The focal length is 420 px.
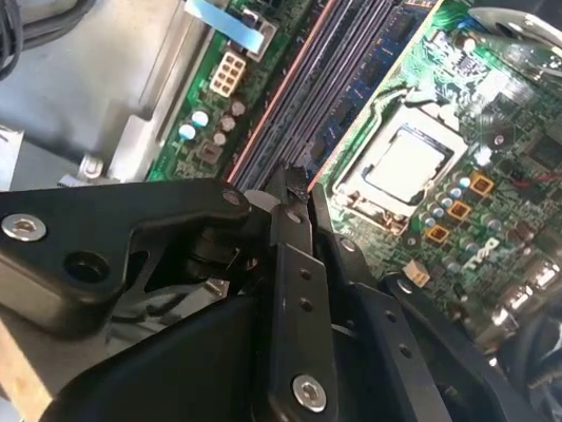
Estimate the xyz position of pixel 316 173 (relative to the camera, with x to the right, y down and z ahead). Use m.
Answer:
(0.013, -0.014, 0.155)

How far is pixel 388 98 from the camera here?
21.2 centimetres

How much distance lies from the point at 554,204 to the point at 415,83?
0.119 meters

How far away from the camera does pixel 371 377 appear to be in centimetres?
7.9

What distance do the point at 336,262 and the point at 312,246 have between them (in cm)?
1.1

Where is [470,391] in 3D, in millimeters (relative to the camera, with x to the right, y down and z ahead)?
(41, 39, 89)

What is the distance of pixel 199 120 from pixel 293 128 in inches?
1.85

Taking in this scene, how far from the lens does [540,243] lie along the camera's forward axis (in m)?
0.261

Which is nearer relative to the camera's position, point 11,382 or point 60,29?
point 11,382

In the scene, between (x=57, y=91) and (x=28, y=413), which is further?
(x=57, y=91)

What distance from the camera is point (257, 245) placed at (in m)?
0.112

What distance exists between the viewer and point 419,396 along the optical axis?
0.234ft

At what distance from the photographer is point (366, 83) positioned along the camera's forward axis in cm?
15.2

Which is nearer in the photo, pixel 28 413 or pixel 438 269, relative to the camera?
pixel 28 413

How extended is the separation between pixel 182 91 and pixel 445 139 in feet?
0.459

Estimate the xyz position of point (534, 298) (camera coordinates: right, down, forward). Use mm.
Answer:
(166, 57, 272)

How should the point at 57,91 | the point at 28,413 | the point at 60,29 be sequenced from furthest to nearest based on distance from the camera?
the point at 57,91, the point at 60,29, the point at 28,413

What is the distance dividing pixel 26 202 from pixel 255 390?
52 millimetres

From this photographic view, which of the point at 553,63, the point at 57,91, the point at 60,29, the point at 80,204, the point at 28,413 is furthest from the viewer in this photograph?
the point at 57,91

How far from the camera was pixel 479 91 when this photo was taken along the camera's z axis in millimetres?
212

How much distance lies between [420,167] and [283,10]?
4.23 inches

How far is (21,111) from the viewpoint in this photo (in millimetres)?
225

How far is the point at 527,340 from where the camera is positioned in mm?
223
